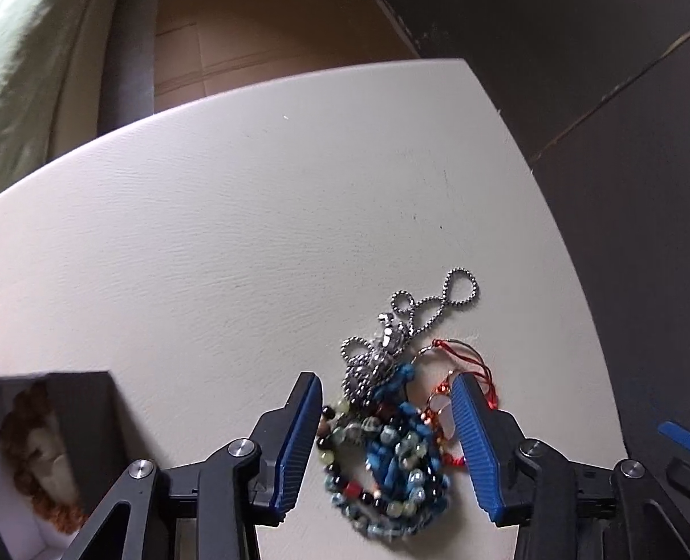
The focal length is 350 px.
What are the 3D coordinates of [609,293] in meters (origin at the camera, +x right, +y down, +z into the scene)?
(0.473, 0.022, 0.503)

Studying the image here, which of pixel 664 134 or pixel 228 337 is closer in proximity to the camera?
pixel 228 337

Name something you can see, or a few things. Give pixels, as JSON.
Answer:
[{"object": "open dark box", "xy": [34, 453]}, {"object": "silver ball chain", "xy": [426, 303]}, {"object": "red cord bracelet", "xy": [467, 366]}, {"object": "dark wall", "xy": [666, 64]}]

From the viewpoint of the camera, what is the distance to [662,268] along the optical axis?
1.253ft

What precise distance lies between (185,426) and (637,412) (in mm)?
738

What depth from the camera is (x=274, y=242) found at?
0.187 m

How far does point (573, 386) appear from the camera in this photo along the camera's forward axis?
0.192m

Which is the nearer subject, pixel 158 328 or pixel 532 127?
pixel 158 328

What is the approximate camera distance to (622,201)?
1.402 ft

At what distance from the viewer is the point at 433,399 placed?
0.180m

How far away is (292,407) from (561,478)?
7.6 centimetres

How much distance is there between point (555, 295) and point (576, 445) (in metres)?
0.108

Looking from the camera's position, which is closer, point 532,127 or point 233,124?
point 233,124

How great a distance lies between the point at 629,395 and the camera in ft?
1.600

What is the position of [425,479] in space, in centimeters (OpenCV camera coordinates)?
(3.9, 10.1, 15.4)

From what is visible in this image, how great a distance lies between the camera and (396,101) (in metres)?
0.220

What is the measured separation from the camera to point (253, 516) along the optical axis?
6.4 centimetres

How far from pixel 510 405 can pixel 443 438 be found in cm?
4.8
